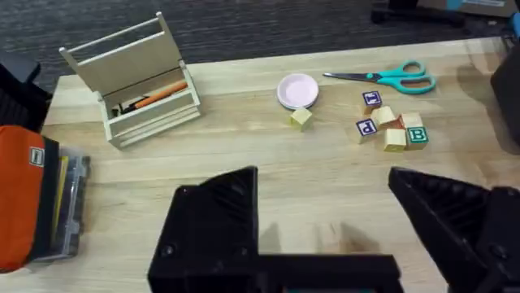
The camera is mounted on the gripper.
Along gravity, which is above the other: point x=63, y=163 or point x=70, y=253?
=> point x=63, y=163
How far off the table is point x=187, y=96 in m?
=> 0.03
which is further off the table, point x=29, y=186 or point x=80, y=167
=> point x=29, y=186
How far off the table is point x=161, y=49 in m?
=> 0.09
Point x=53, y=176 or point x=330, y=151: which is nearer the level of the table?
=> point x=330, y=151
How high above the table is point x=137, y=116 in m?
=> 0.03
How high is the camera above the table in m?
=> 0.50
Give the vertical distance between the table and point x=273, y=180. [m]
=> 0.00
